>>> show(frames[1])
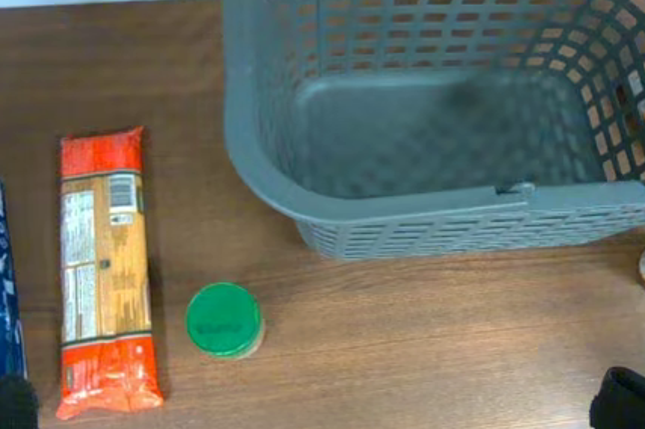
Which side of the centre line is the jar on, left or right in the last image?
left
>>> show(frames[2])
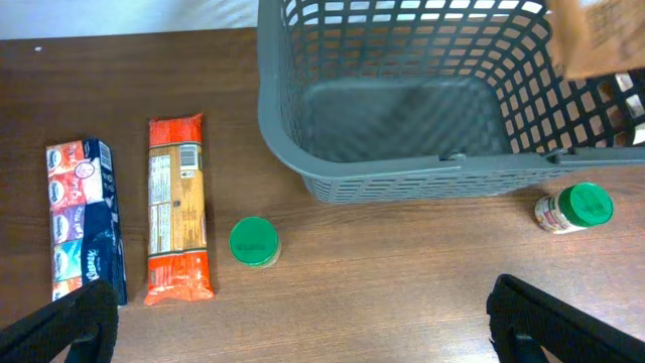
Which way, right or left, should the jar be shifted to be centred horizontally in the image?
left
